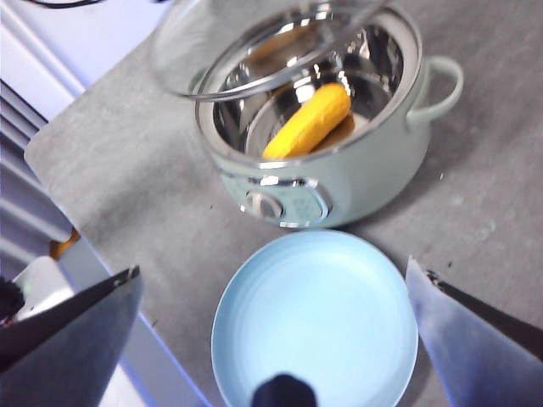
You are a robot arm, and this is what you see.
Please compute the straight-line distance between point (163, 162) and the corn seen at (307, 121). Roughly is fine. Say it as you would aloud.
Eleven inches.

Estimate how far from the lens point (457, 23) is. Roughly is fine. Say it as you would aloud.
Twenty-two inches.

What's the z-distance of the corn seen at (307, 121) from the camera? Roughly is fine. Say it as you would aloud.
Seventeen inches.

